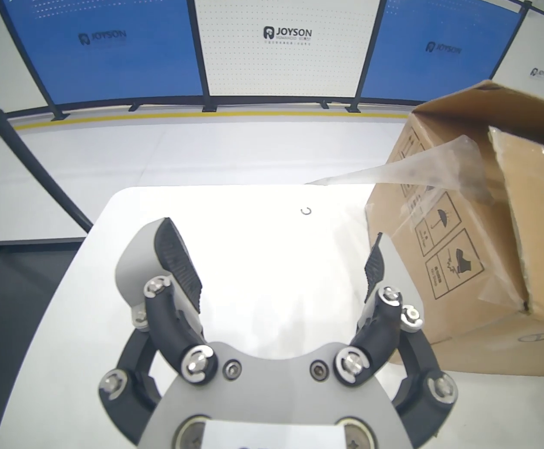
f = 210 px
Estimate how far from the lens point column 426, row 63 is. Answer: 179.0cm, roughly.
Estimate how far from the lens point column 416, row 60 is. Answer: 177.9cm, roughly.
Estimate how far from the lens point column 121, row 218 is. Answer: 32.5cm, roughly.
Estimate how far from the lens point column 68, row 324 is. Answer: 22.4cm, roughly.
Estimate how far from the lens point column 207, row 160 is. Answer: 149.2cm, roughly.
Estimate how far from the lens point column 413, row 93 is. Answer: 201.1cm, roughly.
